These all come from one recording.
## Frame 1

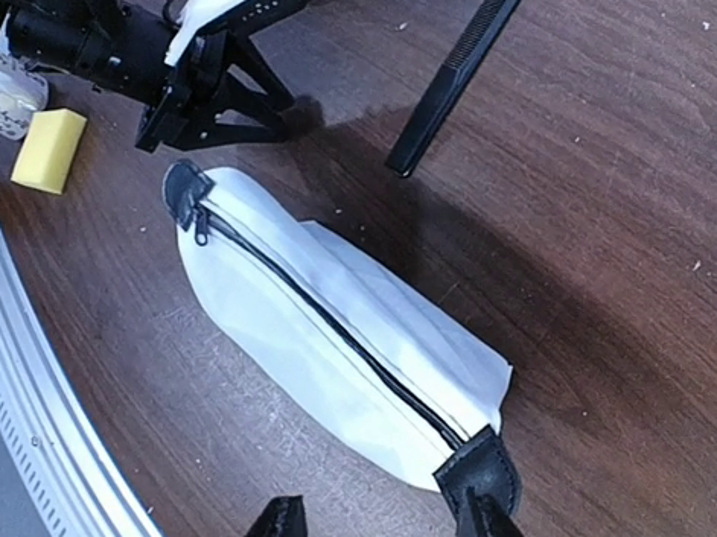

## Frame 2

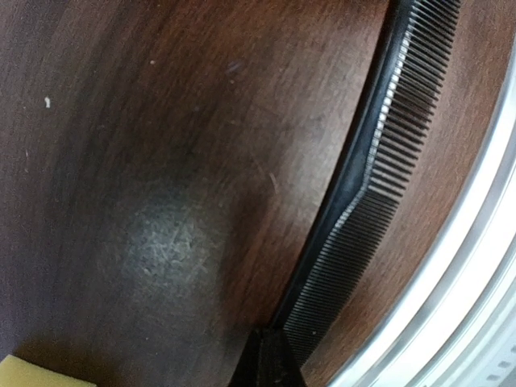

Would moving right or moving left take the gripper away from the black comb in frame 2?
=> Left
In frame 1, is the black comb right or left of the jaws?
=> Right
